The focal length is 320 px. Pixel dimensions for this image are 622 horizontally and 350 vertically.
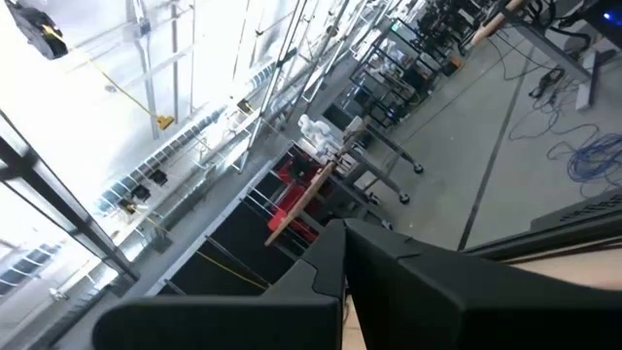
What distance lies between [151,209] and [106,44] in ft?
7.918

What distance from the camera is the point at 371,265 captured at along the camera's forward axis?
2.96 inches

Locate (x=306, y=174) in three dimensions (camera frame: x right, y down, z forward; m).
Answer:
(-0.082, -0.040, 4.653)

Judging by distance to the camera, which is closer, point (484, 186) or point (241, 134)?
point (484, 186)

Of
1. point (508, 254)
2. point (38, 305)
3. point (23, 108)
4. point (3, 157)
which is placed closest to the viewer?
point (508, 254)

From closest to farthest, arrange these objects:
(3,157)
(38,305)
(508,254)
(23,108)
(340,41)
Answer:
(508,254)
(3,157)
(23,108)
(38,305)
(340,41)

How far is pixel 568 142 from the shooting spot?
75.80 inches

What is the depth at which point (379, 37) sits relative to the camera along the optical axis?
518.1 centimetres

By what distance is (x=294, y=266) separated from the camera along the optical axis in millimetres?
70

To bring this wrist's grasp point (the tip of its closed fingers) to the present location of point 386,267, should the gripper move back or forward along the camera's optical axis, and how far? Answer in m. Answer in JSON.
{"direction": "back", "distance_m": 0.042}

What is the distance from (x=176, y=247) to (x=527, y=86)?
4811 millimetres

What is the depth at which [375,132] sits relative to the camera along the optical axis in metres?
4.056

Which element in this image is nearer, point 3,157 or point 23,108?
point 3,157

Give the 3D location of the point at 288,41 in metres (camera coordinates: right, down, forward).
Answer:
(-0.365, -2.063, 4.758)

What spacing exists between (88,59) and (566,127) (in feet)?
11.697

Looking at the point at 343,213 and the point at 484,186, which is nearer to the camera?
the point at 484,186

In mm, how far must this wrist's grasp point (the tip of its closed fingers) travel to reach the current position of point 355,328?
628

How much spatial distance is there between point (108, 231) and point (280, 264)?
93.10 inches

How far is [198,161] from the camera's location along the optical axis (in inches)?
187.33

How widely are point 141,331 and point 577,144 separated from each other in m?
2.406

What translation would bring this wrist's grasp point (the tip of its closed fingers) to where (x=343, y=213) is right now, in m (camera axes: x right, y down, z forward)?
(0.396, 0.450, 3.968)

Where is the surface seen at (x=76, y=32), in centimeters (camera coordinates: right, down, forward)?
(-176.6, -108.3, 232.6)

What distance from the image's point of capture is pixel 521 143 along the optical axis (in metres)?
2.398

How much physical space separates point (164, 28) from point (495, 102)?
3508 mm

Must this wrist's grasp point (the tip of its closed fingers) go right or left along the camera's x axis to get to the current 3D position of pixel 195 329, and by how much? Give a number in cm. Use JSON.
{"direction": "left", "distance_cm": 2.4}

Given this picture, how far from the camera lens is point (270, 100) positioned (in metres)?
5.083

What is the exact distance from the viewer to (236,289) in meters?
4.546
